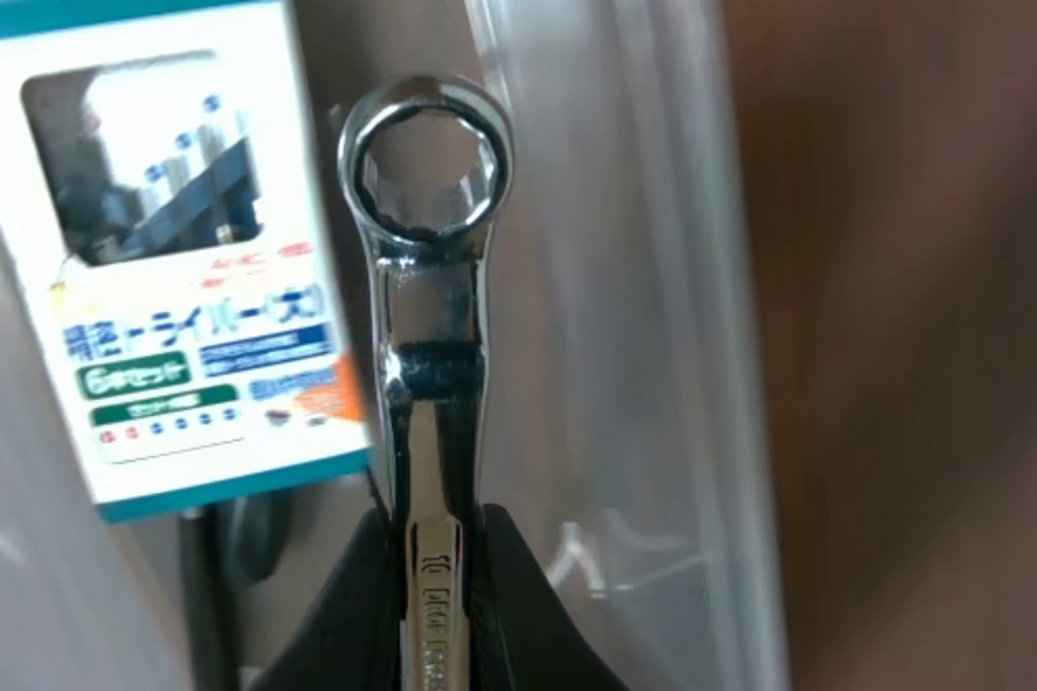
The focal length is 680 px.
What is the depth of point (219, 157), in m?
0.159
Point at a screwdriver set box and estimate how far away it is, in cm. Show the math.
Position in the image: (121, 55)
Edge pixels: (2, 243), (317, 185)
Size in pixels = √((317 − 2)² + (243 − 185)²) = 320 px
Physical size ≈ 7.5 cm
Distance from the camera = focal length × physical size / size in pixels = 680 × 7.5 / 320 = 15.9 cm
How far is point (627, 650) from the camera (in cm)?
28.2
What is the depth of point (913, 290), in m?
0.249
